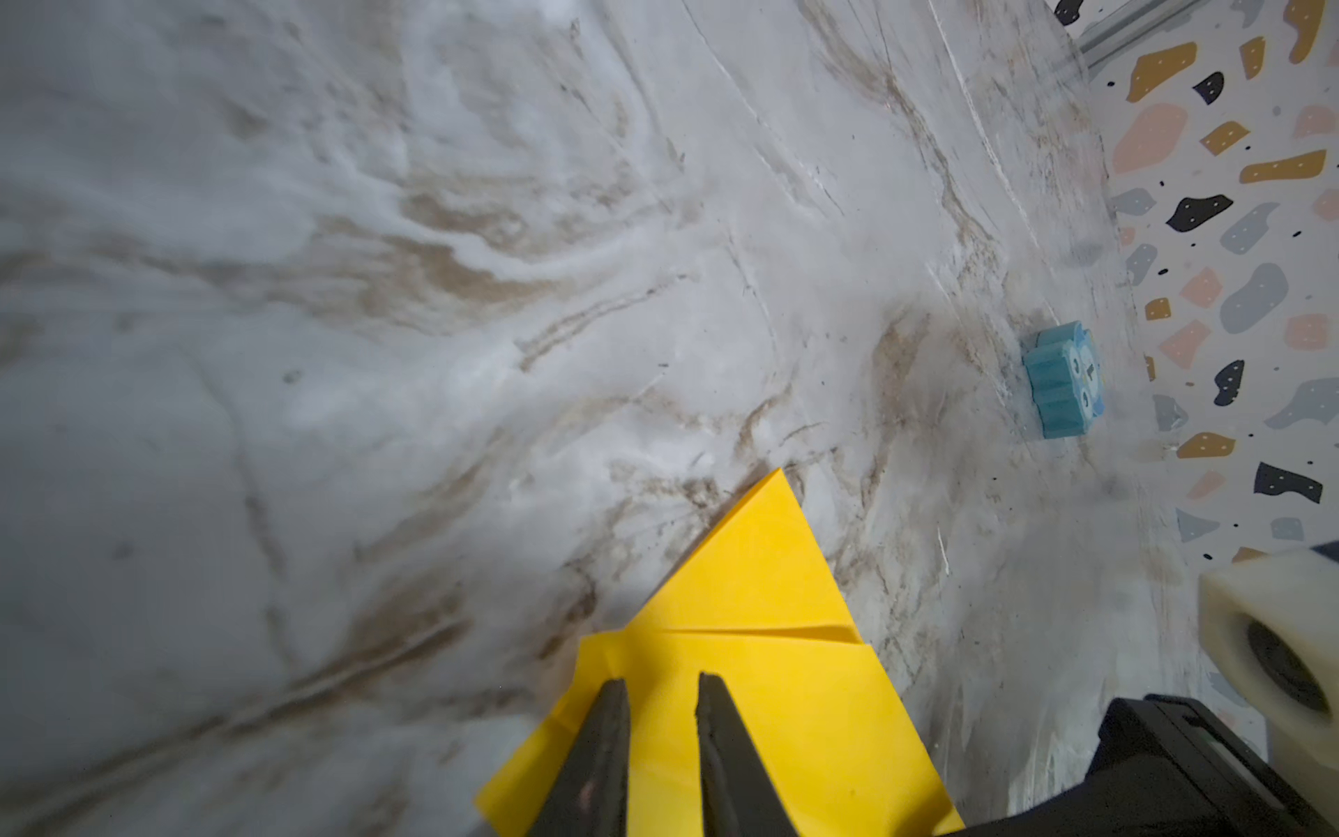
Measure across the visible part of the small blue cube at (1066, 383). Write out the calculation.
Physical size ≈ 6.3 cm
Opposite edges: (1052, 327), (1079, 434)
Size in pixels = sqrt((1079 - 1052)^2 + (434 - 327)^2) = 110 px
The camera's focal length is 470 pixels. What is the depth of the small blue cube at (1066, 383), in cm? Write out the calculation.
Depth = focal length * physical size / size in pixels = 470 * 6.3 / 110 = 26.9 cm
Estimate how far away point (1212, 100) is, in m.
0.474
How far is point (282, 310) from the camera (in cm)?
7.5
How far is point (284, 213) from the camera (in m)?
0.077
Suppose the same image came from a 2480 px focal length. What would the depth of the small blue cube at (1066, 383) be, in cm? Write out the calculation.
Depth = focal length * physical size / size in pixels = 2480 * 6.3 / 110 = 142.0 cm
